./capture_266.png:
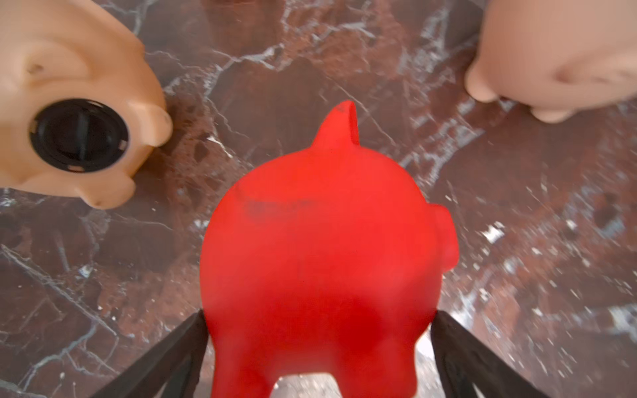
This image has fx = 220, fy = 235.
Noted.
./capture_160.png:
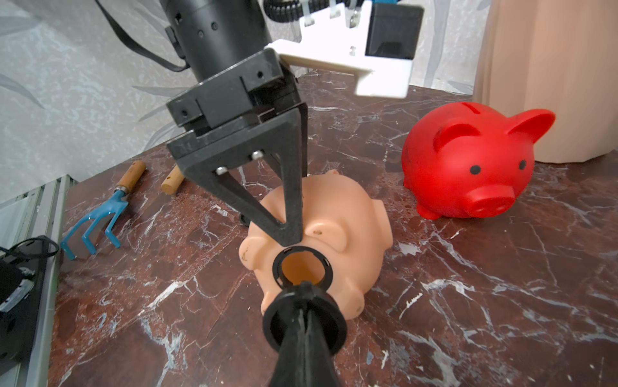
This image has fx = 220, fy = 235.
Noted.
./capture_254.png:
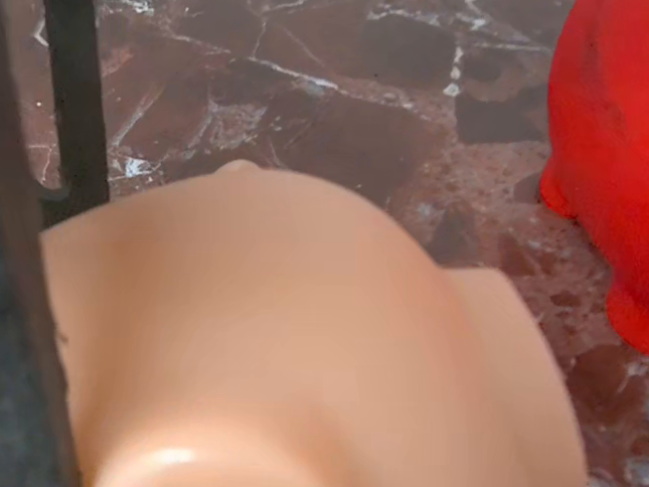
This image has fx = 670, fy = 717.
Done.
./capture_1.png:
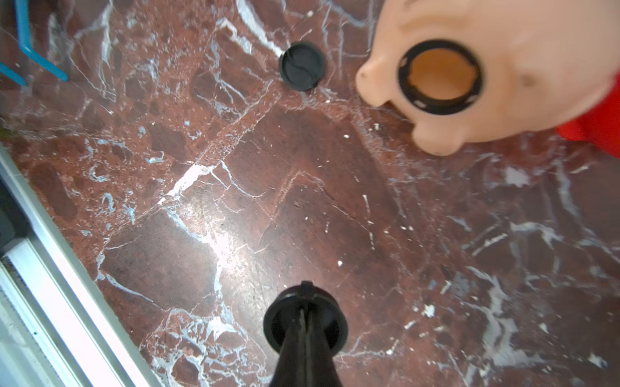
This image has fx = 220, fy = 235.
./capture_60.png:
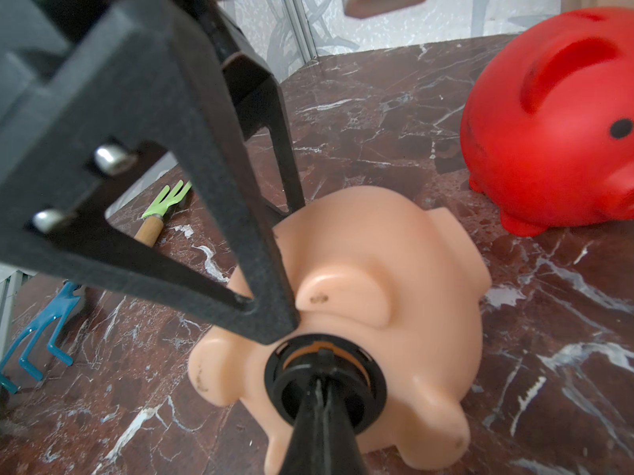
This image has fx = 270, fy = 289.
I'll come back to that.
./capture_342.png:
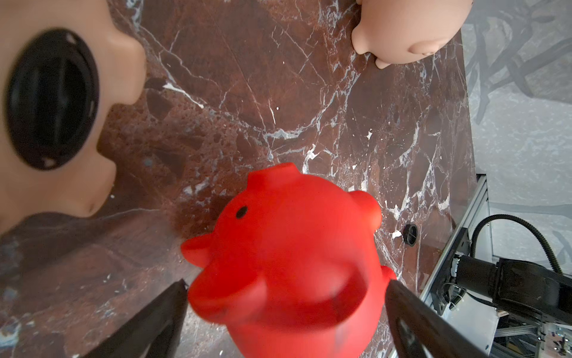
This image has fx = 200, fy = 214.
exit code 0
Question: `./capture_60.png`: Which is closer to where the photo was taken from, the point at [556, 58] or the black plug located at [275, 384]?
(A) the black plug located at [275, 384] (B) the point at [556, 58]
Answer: A

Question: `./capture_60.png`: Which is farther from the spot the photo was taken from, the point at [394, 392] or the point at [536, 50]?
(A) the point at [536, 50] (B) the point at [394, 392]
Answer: A

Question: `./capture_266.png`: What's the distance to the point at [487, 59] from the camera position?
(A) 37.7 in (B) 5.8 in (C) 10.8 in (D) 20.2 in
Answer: B

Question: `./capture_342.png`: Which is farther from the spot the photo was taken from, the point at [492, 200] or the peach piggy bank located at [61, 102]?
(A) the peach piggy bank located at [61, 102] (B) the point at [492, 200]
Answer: B

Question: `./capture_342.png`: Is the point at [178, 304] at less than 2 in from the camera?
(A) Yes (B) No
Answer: B

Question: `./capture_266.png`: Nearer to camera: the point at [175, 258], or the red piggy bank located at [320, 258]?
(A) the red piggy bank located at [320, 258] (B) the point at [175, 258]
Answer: A

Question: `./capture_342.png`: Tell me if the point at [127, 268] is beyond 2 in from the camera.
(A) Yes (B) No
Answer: A

